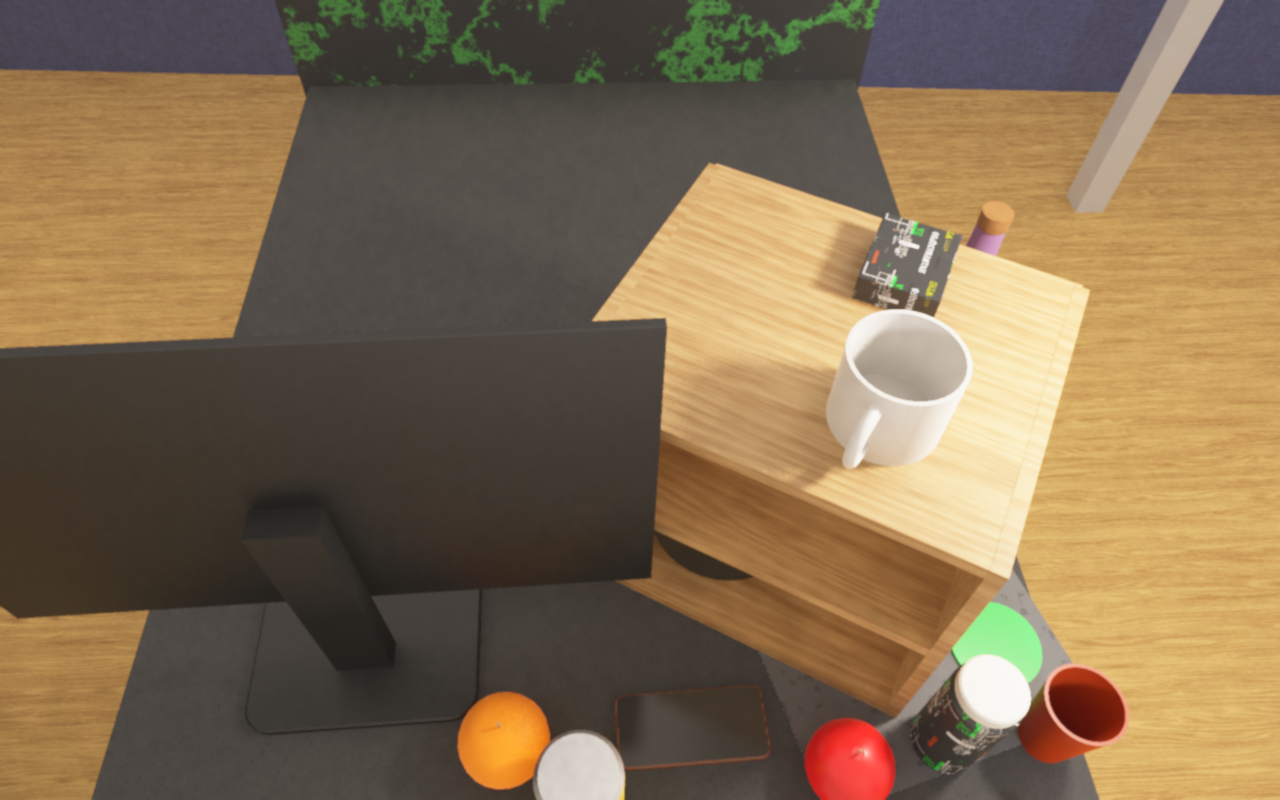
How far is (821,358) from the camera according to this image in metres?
0.715

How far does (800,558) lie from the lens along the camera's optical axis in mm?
768

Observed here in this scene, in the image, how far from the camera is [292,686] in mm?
843

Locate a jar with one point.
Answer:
(970,714)

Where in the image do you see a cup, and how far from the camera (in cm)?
(1077, 711), 81.7 cm

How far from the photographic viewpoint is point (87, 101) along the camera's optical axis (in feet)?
9.410

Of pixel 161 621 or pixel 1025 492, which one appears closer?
pixel 1025 492

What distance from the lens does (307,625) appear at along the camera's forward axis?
2.507 feet

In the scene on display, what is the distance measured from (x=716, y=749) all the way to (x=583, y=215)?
767 millimetres

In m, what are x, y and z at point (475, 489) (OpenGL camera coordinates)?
(-0.124, -0.067, -0.657)

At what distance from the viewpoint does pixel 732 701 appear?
844 mm

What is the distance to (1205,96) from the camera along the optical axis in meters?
2.999

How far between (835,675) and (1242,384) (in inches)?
76.95

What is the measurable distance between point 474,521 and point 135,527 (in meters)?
0.253

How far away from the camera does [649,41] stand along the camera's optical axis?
4.656ft

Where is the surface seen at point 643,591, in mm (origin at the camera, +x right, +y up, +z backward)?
(4, -200, -910)

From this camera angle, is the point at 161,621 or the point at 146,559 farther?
the point at 161,621

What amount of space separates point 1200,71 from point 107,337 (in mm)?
3468

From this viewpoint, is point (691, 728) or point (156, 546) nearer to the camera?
point (156, 546)
